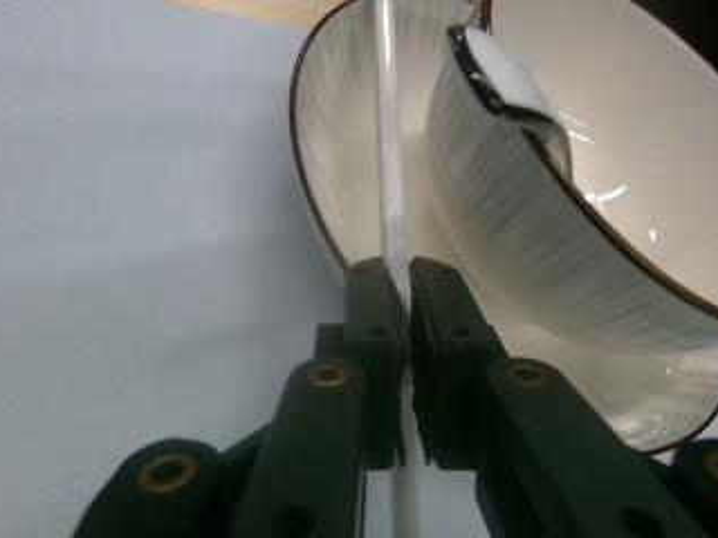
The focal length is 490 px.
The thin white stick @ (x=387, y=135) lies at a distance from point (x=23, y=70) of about 10.8cm.
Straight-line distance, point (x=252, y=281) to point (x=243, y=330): 1.5cm.
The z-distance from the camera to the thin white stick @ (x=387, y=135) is 13.0cm.
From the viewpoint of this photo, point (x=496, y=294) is 13.4cm away.
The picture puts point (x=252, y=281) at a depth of 14.0cm.
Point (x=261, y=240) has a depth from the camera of 14.7cm.
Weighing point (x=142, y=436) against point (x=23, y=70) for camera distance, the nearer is point (x=142, y=436).
